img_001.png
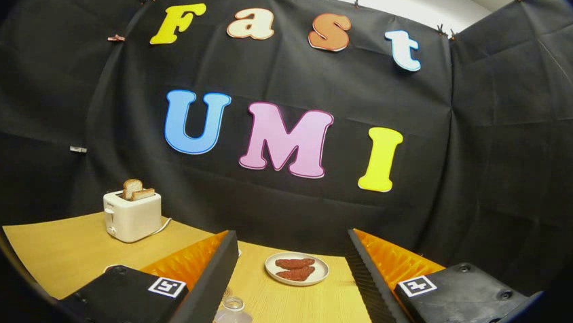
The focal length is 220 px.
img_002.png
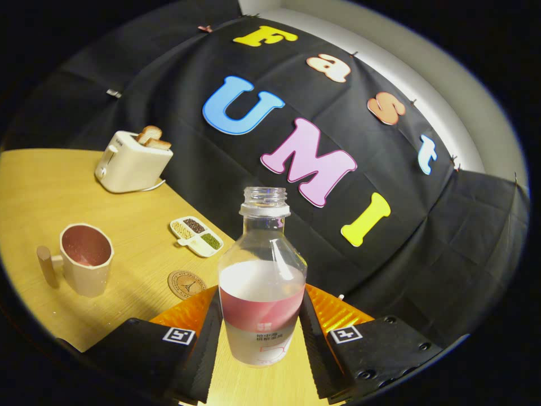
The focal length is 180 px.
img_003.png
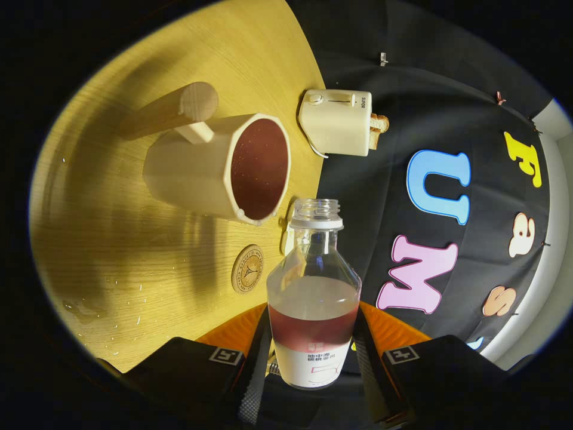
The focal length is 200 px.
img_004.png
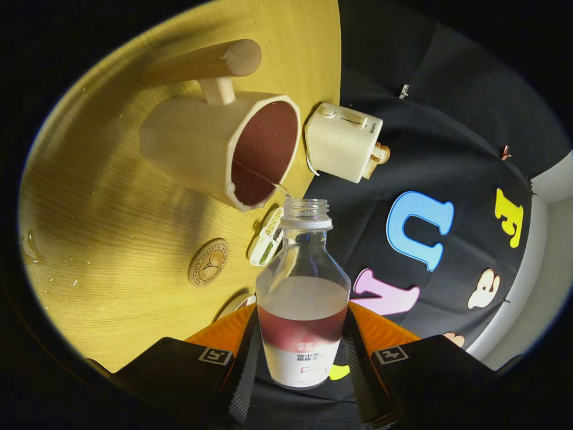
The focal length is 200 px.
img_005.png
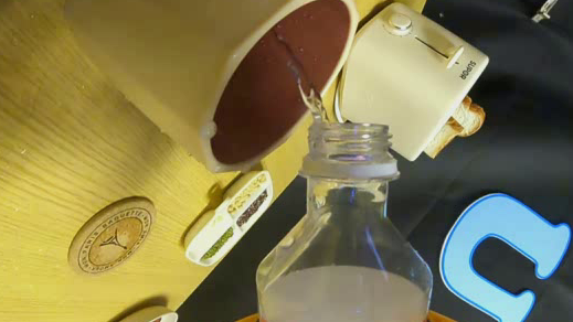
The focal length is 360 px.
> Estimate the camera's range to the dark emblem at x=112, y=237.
Around 257mm.
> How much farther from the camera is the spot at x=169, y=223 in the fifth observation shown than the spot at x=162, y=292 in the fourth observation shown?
152mm.
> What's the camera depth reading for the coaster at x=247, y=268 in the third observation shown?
Around 287mm.
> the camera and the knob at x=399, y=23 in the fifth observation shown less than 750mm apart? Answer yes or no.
Yes.
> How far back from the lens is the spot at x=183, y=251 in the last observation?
Around 395mm.
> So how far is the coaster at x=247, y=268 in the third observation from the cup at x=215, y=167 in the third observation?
Around 235mm.
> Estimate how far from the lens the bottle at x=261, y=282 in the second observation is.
Around 94mm.
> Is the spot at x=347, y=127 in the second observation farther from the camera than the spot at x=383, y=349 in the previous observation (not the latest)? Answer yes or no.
Yes.
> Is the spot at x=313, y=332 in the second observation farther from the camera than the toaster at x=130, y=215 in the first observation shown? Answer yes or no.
No.
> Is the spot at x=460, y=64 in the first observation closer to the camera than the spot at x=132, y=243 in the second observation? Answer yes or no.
No.
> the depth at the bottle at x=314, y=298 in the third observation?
Around 93mm.
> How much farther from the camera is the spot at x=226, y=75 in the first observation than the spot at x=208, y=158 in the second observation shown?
159mm.
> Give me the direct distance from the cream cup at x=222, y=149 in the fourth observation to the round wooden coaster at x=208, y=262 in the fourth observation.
Around 232mm.
